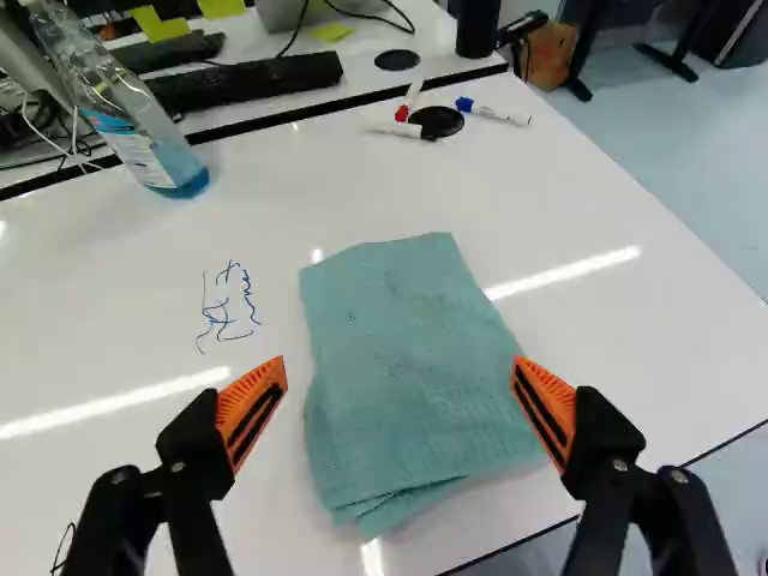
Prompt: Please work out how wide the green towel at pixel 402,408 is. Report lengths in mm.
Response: Approximately 190 mm.

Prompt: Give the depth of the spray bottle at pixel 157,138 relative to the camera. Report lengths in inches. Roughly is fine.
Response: It's roughly 13 in from the lens.

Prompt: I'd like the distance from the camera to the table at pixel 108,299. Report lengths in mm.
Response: 319 mm or so.

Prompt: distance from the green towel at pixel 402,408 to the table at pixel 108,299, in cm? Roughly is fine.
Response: About 36 cm apart.

